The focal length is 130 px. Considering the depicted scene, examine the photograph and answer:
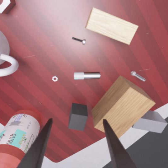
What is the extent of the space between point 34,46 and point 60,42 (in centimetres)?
5.0

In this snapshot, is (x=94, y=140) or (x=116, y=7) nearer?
(x=116, y=7)

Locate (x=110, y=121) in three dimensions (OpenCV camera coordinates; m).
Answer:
(0.049, 0.069, 0.243)

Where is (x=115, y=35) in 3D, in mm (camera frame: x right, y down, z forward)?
(48, -73, 196)

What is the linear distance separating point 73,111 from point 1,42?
0.579ft

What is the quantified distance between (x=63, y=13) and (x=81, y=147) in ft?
1.05

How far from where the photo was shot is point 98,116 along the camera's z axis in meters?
0.26

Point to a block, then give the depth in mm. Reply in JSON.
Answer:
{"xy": [77, 117], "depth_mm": 255}

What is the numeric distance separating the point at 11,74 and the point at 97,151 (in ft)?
0.97

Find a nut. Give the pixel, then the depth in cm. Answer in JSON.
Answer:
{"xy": [54, 79], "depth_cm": 26.1}

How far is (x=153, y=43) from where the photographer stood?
242 millimetres

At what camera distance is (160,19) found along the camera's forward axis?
0.740ft

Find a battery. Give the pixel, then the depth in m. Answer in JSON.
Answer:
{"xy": [87, 75], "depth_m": 0.248}

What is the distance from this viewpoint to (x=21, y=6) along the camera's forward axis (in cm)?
20.7

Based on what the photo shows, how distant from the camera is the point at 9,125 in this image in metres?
0.25

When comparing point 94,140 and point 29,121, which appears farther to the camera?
point 94,140

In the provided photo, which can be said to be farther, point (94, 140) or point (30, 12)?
point (94, 140)

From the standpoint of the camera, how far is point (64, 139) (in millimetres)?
336

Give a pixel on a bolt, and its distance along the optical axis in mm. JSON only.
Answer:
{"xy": [80, 40], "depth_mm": 227}

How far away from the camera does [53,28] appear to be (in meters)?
0.22

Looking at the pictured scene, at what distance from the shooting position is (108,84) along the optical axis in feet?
0.90
